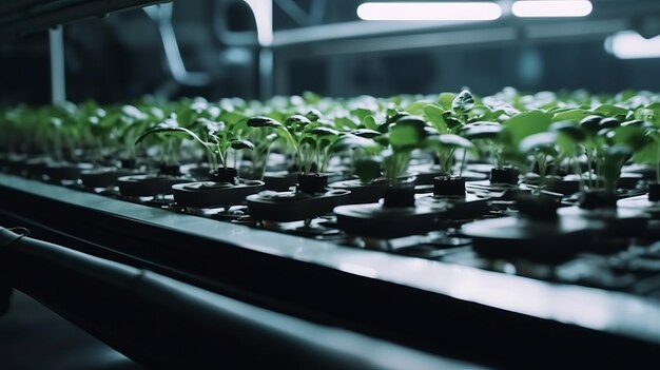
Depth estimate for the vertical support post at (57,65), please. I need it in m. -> 3.3 meters
